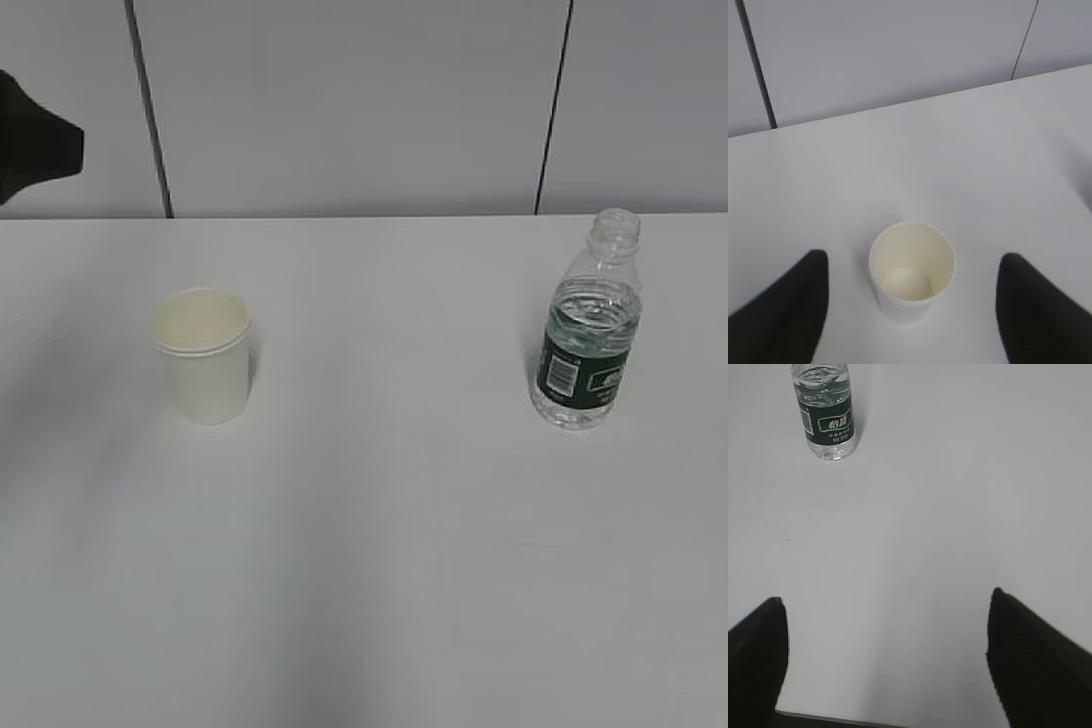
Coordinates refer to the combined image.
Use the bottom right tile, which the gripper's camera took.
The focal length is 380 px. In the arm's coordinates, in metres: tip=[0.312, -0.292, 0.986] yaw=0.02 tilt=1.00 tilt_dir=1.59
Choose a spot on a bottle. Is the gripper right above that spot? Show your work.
Bottle: pixel (825, 410)
Where the gripper would land: (883, 721)
Gap right in the picture ≈ -0.060 m
Gap up in the picture ≈ 0.300 m
Picture right, in the arm's axes = (cos(yaw), sin(yaw)) = (cos(0.02), sin(0.02)) = (1.000, 0.020)
Picture up, in the arm's axes = (-sin(yaw), cos(yaw)) = (-0.020, 1.000)
Move = gap right × picture right + gap up × picture up = -0.060 × (1.000, 0.020) + 0.300 × (-0.020, 1.000) = (-0.066, 0.299) m
Goal = tip + move = (0.312, -0.292) + (-0.066, 0.299) = (0.246, 0.007) m
Distance to move = √((-0.066)² + 0.299²) = 0.306 m
Lined up (within 0.02 m)? 0.306 ≥ 0.02, so no
